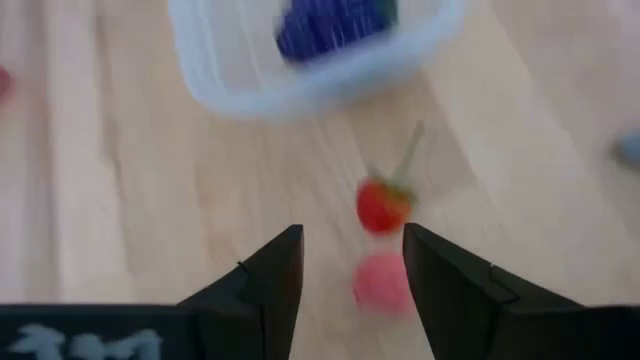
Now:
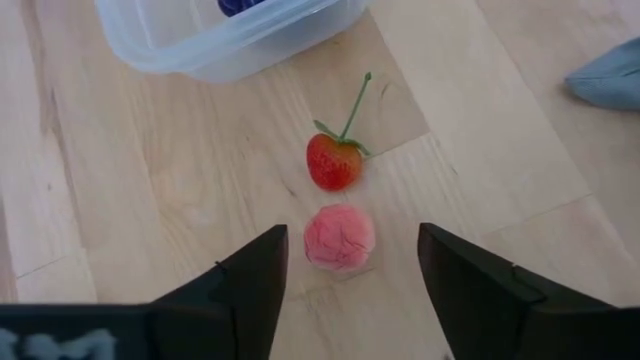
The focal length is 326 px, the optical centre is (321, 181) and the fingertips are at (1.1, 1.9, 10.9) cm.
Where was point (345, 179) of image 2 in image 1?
[393, 225]
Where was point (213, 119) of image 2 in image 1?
[266, 158]
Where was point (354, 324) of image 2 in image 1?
out of view
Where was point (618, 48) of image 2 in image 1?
out of view
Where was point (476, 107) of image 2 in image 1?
[526, 165]
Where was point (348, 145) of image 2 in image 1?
[398, 192]
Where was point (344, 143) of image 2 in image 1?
[395, 190]
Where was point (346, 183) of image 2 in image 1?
[394, 229]
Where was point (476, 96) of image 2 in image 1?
[527, 155]
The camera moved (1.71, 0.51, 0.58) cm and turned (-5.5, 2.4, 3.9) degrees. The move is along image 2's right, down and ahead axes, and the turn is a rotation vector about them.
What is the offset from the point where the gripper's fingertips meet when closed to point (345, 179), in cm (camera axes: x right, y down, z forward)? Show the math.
In image 1: (393, 225)
Lens distortion: small
Without the rotation = (393, 225) rotated by (5.5, -2.4, -3.9) degrees = (380, 189)
Shift in x = 380 - 345 = 35 px
Pixels from centre = 380 - 321 = 59 px
Depth = (focal length · move right - pixels from centre · move ahead) / shift = (326 · 1.71 - 59 · 0.58) / 35 = (557.46 - 34.22) / 35 = 523.24 / 35 = 14.9 cm
Right of the camera = (x - centre x) · depth / focal length = (345 - 321) · 14.9 / 326 = 1.1 cm
Down from the camera = (y - centre y) · depth / focal length = (179 - 181) · 14.9 / 326 = -0.1 cm
Offset = (right, down, depth) - fingertips = (1.1, -0.1, 14.9) - (1.1, 1.9, 10.9) = (0.0, -2.0, 4.0) cm
Between the fingers? no
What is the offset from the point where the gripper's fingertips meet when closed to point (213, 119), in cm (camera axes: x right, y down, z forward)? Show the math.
In image 1: (266, 158)
Lens distortion: small
Without the rotation = (266, 158) rotated by (5.5, -2.4, -3.9) degrees = (249, 130)
Shift in x = 249 - 213 = 36 px
Pixels from centre = 249 - 321 = -72 px
Depth = (focal length · move right - pixels from centre · move ahead) / shift = (326 · 1.71 - (-72) · 0.58) / 36 = (557.46 - (-41.76)) / 36 = 599.22 / 36 = 16.6 cm
Right of the camera = (x - centre x) · depth / focal length = (213 - 321) · 16.6 / 326 = -5.5 cm
Down from the camera = (y - centre y) · depth / focal length = (119 - 181) · 16.6 / 326 = -3.2 cm
Offset = (right, down, depth) - fingertips = (-5.5, -3.2, 16.6) - (1.1, 1.9, 10.9) = (-6.6, -5.1, 5.7) cm
Between the fingers? no
